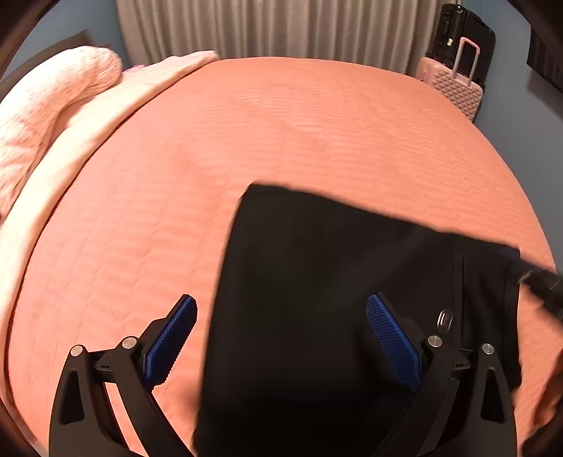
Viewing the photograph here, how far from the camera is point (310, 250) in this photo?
188 millimetres

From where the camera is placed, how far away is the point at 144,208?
222mm

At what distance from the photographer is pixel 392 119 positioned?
1.252 feet

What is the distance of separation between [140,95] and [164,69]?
313 mm

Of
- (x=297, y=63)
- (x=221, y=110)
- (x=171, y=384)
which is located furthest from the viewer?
(x=297, y=63)

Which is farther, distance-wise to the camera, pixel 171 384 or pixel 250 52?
pixel 250 52

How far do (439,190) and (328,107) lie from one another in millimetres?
274

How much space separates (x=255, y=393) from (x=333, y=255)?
0.425 feet

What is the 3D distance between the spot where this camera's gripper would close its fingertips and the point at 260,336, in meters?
0.04

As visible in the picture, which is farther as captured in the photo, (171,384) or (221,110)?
(221,110)

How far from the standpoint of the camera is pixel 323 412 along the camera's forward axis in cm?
11.2

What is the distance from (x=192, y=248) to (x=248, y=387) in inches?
5.27

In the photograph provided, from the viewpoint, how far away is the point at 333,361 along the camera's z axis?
135mm

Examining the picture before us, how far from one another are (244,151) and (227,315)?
0.719 ft

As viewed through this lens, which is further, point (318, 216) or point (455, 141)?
point (455, 141)

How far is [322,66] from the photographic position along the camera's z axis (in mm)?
631

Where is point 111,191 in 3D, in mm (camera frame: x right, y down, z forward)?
(-257, -66, 240)

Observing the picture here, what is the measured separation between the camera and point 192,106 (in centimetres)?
38.9

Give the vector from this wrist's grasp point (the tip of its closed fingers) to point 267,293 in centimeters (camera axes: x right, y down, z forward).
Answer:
(-1.3, 1.0, 3.5)

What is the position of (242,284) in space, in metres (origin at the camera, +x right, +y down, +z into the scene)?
(-0.033, 0.038, 0.169)

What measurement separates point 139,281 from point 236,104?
0.38 meters

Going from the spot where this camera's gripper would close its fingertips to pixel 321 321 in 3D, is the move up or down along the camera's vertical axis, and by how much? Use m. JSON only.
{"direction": "down", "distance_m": 0.029}

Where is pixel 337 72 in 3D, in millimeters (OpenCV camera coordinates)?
(188, -582, 589)

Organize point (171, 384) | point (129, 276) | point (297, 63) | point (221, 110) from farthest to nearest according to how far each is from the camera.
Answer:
point (297, 63)
point (221, 110)
point (129, 276)
point (171, 384)

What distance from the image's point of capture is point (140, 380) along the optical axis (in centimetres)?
4.5

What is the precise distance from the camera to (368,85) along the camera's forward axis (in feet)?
1.70

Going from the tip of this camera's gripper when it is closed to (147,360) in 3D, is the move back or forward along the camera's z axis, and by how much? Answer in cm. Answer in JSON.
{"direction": "back", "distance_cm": 7.3}
